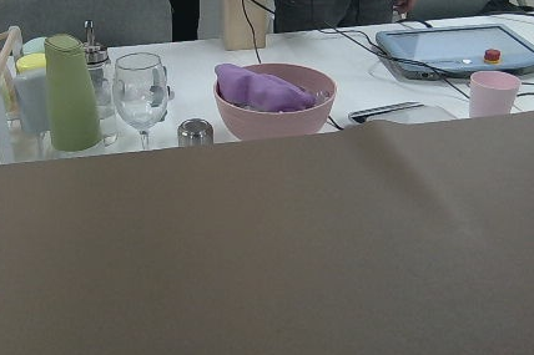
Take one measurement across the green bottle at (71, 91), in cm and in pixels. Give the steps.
Real size ~ 5.8 cm
Edge pixels: (48, 94), (93, 89)
Size in the image = sqrt((93 - 48)**2 + (94 - 89)**2) = 45 px
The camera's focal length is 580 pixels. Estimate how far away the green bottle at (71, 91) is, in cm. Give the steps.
Depth = focal length * real size / size in the image = 580 * 5.8 / 45 = 74.8 cm
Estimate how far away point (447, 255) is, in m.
0.554
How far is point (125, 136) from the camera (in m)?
0.941
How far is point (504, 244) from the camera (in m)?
0.565
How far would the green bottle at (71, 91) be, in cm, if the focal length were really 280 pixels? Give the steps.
Depth = focal length * real size / size in the image = 280 * 5.8 / 45 = 36.1 cm
